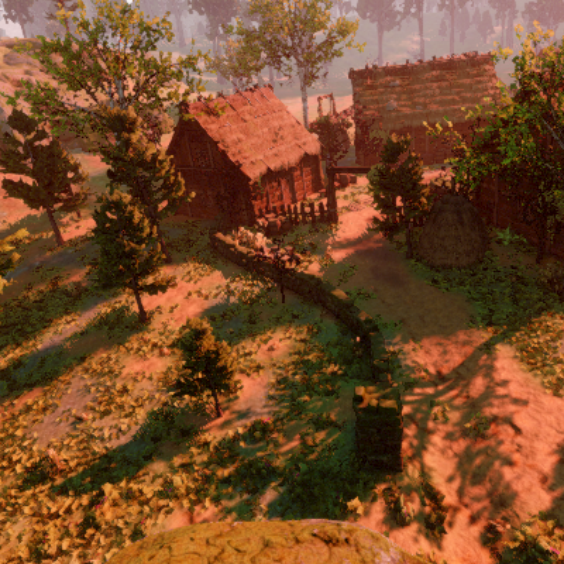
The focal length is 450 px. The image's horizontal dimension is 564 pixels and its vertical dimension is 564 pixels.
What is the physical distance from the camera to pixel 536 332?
1610cm

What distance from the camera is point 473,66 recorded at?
36.9m

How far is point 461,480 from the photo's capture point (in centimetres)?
1220

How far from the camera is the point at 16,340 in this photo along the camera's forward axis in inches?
891

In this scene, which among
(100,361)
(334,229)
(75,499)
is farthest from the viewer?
(334,229)

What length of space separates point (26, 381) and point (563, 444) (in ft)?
62.5

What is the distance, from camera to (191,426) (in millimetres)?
15031

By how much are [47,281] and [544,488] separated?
2658cm

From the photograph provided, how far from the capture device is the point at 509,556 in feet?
33.7

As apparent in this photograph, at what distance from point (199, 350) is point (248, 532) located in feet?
26.8

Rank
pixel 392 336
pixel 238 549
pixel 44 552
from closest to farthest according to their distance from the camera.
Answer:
pixel 238 549 → pixel 44 552 → pixel 392 336

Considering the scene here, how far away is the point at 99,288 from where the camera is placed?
1845 centimetres

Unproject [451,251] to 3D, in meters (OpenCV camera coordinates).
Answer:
(8.08, -1.50, 20.81)

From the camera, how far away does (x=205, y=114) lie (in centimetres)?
2870

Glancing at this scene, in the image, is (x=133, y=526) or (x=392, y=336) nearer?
(x=133, y=526)

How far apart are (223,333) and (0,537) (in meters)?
9.43

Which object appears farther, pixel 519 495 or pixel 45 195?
pixel 45 195

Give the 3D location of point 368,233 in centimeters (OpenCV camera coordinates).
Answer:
(514, -294, 2602)

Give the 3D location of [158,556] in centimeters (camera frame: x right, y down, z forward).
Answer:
(-146, 328, 591)

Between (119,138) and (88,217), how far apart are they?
1504 centimetres

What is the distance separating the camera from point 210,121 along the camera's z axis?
93.0 ft

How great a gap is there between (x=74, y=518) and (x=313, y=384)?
300 inches
